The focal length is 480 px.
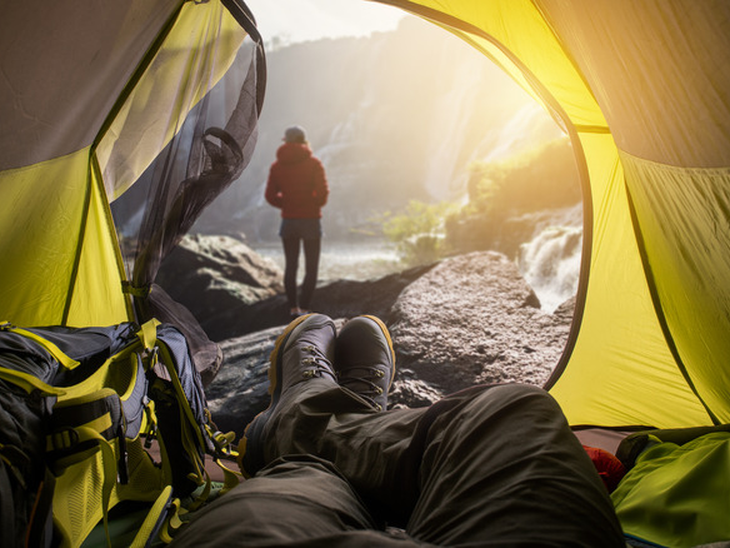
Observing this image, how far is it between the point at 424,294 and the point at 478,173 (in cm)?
661

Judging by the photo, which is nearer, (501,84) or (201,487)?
(201,487)

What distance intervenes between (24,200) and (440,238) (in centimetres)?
726

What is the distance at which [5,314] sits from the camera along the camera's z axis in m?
1.25

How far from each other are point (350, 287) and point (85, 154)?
2680 millimetres

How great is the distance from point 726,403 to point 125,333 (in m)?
1.70

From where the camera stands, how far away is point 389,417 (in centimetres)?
102

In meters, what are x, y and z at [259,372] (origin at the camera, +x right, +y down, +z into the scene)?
(-0.51, 0.47, 2.23)

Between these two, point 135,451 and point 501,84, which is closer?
point 135,451

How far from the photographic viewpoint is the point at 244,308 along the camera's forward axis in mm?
4025

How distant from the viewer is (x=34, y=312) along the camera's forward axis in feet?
4.47

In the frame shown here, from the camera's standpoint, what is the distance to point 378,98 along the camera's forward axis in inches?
1145

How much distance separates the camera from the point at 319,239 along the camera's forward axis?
358cm

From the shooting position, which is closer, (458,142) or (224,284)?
(224,284)

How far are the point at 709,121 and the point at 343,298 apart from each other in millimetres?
3102

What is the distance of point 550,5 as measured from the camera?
4.13 feet

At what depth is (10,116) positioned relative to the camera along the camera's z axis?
3.10ft

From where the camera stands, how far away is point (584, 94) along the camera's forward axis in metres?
1.55

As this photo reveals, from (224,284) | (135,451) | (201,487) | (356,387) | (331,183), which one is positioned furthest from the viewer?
(331,183)

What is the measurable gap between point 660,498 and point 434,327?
1668mm

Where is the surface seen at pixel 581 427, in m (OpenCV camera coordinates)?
(0.79, 0.56, 1.84)

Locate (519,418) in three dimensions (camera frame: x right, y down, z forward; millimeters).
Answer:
(238, 225, 768)

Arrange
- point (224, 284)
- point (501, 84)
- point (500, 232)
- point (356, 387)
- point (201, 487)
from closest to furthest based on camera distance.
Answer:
point (201, 487), point (356, 387), point (224, 284), point (500, 232), point (501, 84)
